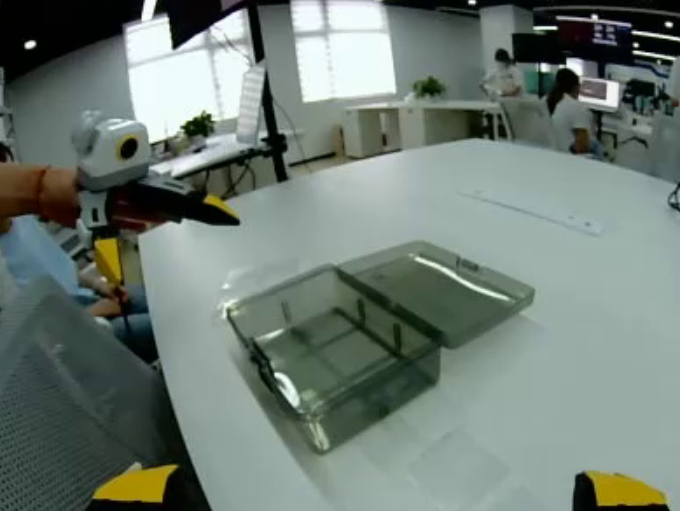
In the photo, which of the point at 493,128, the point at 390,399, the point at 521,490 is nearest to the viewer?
the point at 521,490

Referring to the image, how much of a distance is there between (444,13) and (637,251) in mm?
6857

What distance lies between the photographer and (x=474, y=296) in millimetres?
322

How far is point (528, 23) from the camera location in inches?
179.43

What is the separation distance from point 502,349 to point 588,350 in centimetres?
7.9

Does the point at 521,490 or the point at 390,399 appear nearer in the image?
the point at 521,490

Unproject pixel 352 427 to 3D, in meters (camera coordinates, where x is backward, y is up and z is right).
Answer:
(-0.226, -0.113, 0.006)

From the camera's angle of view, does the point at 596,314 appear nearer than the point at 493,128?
Yes

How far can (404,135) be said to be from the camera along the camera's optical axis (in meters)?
4.119

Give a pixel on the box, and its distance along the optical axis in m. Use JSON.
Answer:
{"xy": [336, 357], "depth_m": 0.309}

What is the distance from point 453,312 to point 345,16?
599.4 centimetres

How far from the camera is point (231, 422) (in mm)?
259

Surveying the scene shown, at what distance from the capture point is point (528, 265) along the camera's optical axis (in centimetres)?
40.6

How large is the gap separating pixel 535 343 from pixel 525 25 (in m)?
6.345

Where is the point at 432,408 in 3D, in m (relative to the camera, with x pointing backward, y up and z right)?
(-0.242, -0.109, 0.066)

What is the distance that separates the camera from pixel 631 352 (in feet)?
0.792

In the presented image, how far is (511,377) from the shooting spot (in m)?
0.254

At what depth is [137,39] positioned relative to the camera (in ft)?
12.540
